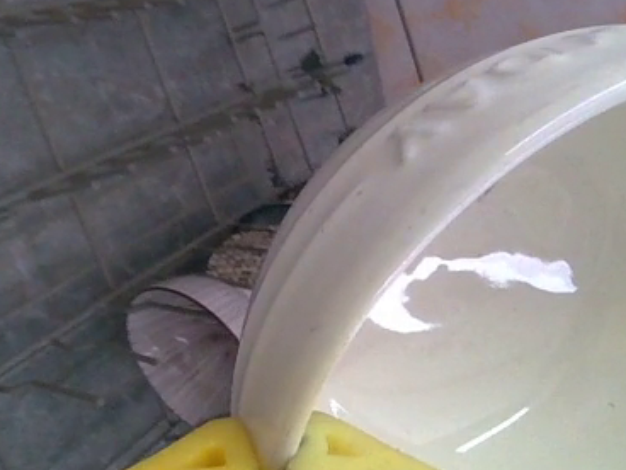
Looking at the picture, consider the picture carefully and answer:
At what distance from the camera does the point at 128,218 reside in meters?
0.489

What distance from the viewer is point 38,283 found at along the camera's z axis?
1.401ft

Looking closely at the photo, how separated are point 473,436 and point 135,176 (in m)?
0.400

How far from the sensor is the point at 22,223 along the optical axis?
42.3 cm

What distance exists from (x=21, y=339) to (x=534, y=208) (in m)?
0.367

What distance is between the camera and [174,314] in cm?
41.8

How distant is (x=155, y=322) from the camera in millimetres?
421

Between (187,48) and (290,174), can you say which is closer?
(187,48)

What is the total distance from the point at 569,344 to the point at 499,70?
0.279ft

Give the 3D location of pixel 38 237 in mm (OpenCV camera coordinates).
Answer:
(-181, 2, 430)

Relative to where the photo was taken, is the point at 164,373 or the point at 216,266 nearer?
the point at 164,373

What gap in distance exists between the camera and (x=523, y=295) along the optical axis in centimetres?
14.6

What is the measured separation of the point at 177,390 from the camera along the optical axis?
1.444 ft

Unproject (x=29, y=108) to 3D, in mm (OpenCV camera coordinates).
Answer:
(-190, -85, 434)

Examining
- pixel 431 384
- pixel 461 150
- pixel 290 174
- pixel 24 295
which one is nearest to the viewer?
pixel 461 150

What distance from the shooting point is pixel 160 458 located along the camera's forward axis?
7.8 cm

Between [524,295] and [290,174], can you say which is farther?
[290,174]

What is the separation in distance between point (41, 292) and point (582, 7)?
0.616 meters

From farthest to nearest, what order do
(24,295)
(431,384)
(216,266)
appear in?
(216,266) > (24,295) > (431,384)

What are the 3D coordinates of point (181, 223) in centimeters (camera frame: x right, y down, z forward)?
(-10.6, -0.9, 53.0)

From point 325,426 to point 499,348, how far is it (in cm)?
7.2

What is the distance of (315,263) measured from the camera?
0.078 metres

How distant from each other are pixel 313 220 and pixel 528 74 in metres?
0.031
